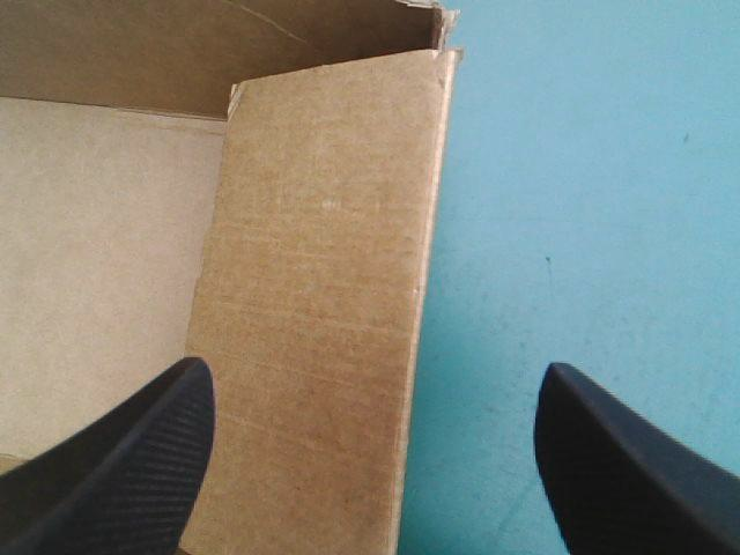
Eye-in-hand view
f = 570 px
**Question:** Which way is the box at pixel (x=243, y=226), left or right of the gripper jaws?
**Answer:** I'd say left.

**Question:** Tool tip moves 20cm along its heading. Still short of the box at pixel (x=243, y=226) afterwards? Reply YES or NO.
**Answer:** NO

